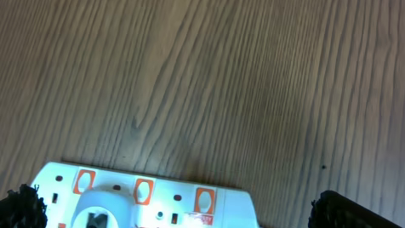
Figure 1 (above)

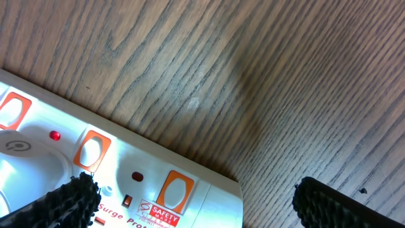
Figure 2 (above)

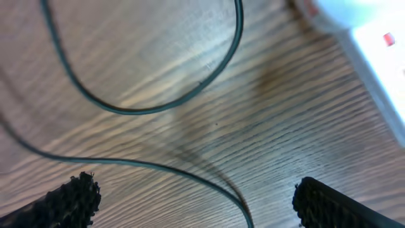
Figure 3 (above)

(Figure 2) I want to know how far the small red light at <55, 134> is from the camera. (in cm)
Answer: About 11.8 cm
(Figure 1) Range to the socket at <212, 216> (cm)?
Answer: About 23.5 cm
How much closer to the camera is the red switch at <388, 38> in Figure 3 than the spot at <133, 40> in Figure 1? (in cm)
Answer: 17.7 cm
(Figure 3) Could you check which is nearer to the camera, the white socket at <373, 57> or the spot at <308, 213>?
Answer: The spot at <308, 213>
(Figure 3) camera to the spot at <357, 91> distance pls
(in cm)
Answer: About 14.1 cm
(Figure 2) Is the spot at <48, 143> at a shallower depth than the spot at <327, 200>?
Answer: No
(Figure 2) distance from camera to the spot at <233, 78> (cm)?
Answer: About 12.6 cm
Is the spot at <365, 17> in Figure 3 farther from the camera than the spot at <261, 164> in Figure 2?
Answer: No
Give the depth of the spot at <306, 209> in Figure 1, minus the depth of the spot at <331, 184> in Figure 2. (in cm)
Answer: 13.1 cm
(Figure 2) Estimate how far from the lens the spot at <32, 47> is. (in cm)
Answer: About 13.7 cm
